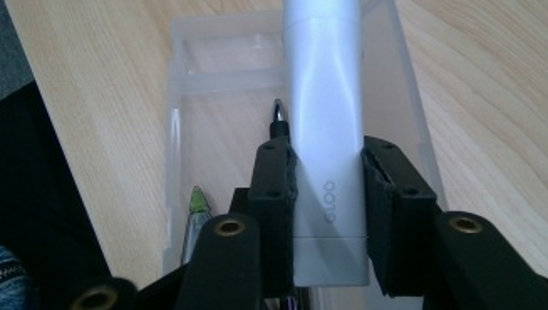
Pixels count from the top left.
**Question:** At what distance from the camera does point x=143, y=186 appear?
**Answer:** 209 mm

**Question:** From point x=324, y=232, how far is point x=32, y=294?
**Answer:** 211 mm

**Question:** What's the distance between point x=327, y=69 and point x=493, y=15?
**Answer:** 208 mm

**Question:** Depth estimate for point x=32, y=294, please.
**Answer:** 223 mm

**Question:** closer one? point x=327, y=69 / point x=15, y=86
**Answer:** Point x=327, y=69

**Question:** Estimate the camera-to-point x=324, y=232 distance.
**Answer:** 92 mm

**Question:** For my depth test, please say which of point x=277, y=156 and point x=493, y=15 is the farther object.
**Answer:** Point x=493, y=15

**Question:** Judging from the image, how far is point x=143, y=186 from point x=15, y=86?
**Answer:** 986 mm

